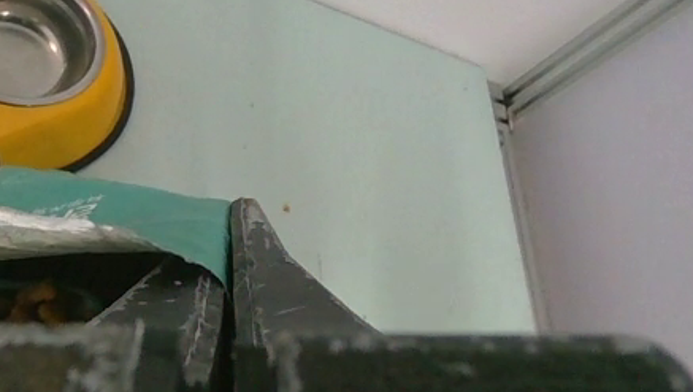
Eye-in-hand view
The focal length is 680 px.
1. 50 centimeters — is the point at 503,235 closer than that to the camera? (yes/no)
no
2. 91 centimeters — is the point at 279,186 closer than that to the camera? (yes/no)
yes
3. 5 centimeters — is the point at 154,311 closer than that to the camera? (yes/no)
no
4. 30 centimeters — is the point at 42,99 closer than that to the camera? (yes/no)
no
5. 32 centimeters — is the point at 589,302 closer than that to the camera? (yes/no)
no
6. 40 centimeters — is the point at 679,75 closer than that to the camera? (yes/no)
no
